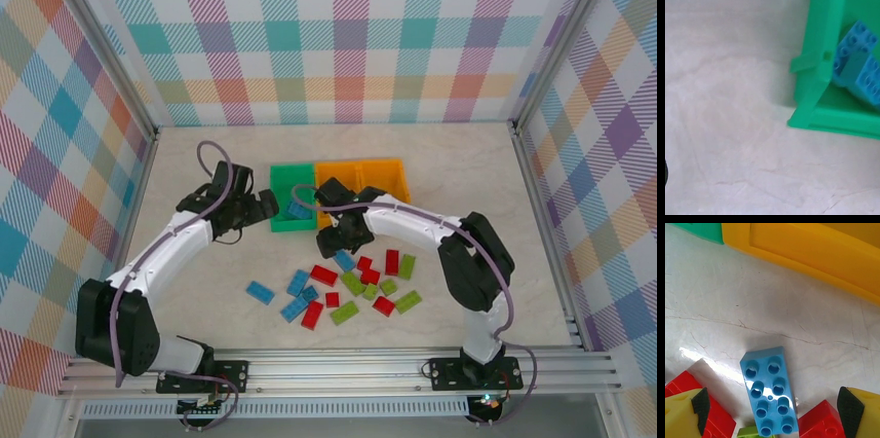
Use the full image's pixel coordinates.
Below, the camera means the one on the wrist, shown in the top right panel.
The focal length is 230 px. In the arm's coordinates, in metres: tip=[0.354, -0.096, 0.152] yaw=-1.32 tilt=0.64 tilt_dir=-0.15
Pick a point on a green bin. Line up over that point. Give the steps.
Green bin: pixel (826, 15)
Going straight down, the gripper lands at: (740, 130)
Gap right in the image ≈ 0.050 m
Gap up in the image ≈ 0.087 m
Image right, in the arm's axes = (cos(yaw), sin(yaw)) = (cos(-1.32), sin(-1.32)) = (0.248, -0.969)
Image up, in the arm's axes = (-sin(yaw), cos(yaw)) = (0.969, 0.248)
Move = gap right · image right + gap up · image up = 0.050 · (0.248, -0.969) + 0.087 · (0.969, 0.248) = (0.097, -0.027) m
Goal = tip + move = (0.354, -0.096) + (0.097, -0.027) = (0.451, -0.123) m
Length of the move = √(0.097² + (-0.027)²) = 0.101 m
Lined up already (within 0.02 m)? 0.101 ≥ 0.02, so no
